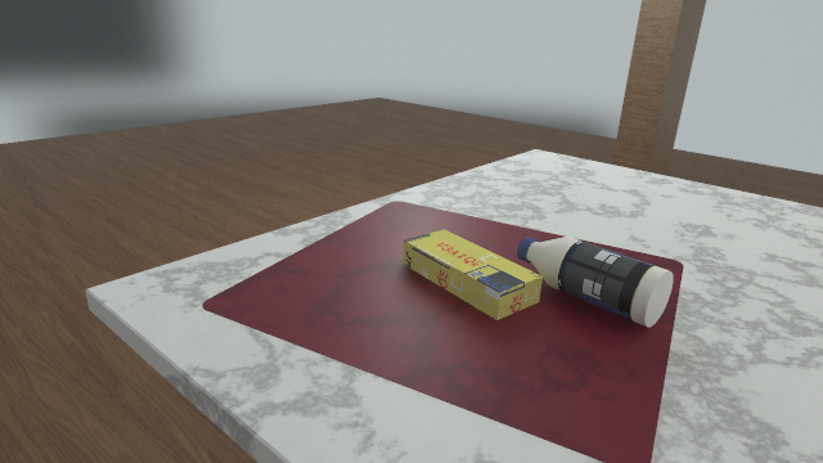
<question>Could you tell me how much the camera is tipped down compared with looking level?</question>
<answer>about 22°</answer>
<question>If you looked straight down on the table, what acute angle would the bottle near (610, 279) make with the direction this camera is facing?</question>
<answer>about 45°</answer>
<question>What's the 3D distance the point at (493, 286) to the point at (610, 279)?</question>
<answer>about 12.3 centimeters</answer>
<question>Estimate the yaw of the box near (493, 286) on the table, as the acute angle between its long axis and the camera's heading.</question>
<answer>about 39°</answer>
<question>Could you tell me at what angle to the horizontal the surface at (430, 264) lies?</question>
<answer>about 89°</answer>
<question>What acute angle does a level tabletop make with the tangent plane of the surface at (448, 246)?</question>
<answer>about 0°</answer>
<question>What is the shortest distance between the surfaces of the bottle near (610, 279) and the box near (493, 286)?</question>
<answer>about 2.0 centimeters</answer>
